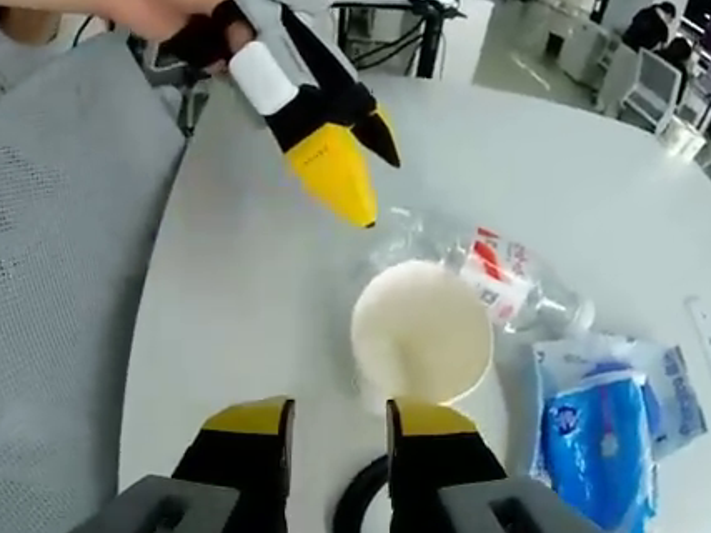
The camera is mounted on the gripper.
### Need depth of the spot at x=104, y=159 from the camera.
The spot at x=104, y=159 sits about 22.4 cm away.

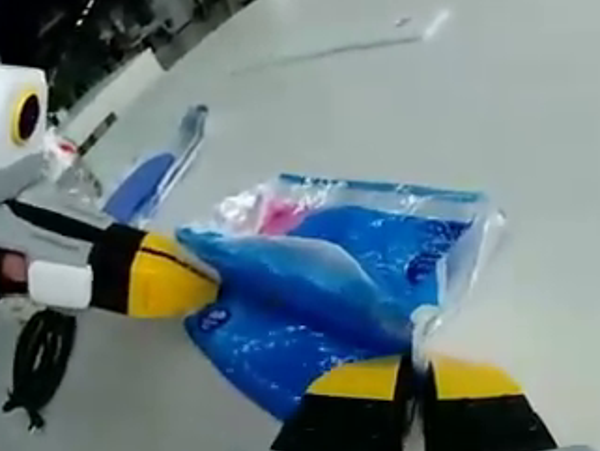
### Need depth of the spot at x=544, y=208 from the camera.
The spot at x=544, y=208 sits about 13.1 cm away.

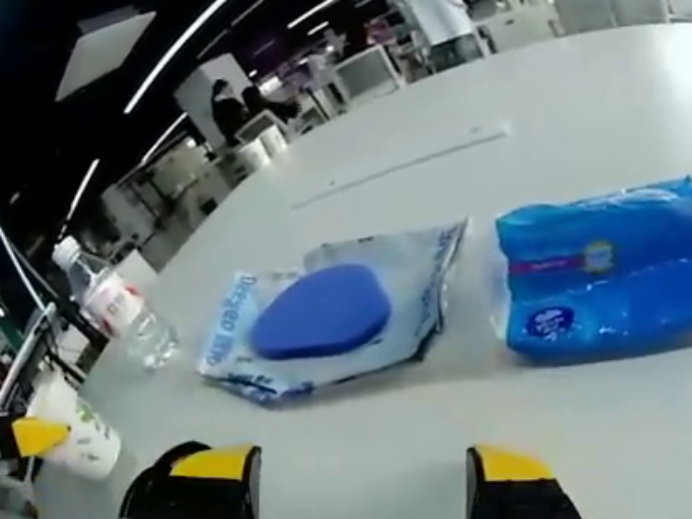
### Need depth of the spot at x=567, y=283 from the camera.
The spot at x=567, y=283 sits about 13.6 cm away.

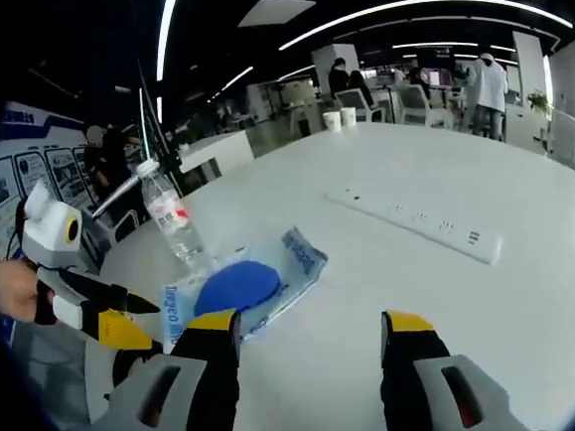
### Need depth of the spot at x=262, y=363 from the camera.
The spot at x=262, y=363 sits about 15.5 cm away.

